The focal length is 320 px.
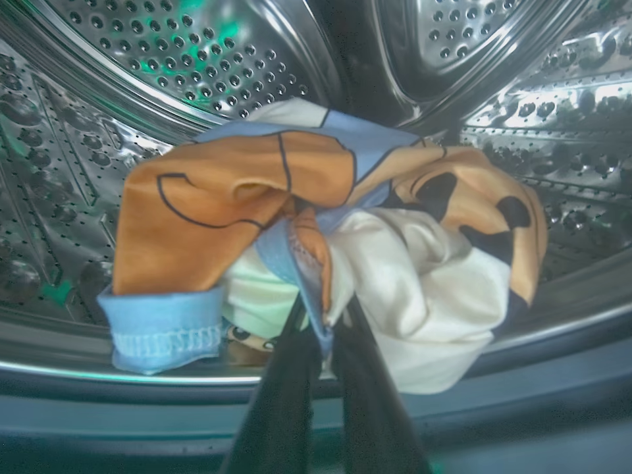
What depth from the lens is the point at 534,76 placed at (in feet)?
0.864

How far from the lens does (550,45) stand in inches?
9.80

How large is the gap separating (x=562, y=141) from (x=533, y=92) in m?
0.054

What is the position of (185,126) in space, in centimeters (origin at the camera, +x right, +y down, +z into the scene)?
(-13.5, -11.4, 33.9)

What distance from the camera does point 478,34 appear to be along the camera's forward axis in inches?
10.63

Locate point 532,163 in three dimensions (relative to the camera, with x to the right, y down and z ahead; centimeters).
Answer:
(18.3, -6.2, 25.9)

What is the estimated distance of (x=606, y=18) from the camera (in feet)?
0.709

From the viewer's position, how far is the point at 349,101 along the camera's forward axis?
0.344 meters

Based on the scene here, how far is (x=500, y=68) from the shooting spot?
0.915 ft

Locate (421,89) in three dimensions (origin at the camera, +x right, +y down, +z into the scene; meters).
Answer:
(0.105, -0.148, 0.312)

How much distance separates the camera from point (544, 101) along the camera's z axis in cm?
25.8

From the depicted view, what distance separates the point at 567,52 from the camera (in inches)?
9.50

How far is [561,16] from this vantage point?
0.777ft
